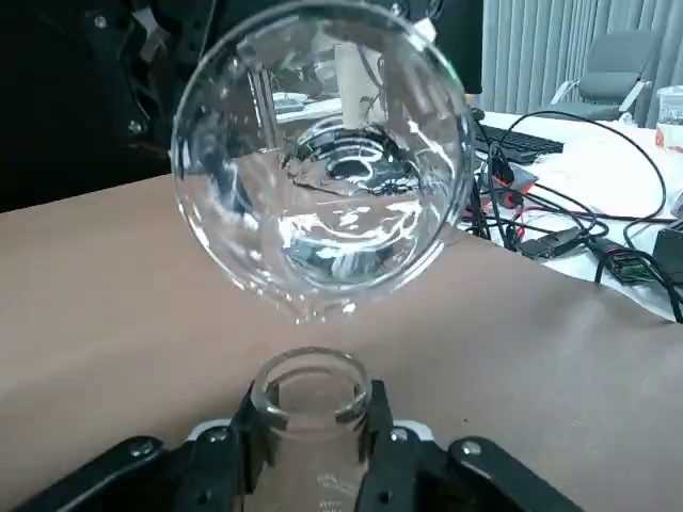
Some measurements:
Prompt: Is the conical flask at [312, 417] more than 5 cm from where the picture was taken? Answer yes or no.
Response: Yes

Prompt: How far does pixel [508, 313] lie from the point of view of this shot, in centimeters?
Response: 41.4

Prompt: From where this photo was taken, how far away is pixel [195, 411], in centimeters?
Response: 34.6

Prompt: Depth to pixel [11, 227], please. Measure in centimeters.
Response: 88.3

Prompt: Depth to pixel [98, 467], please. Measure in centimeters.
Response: 9.6

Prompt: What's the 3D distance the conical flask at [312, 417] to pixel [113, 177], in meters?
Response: 1.159

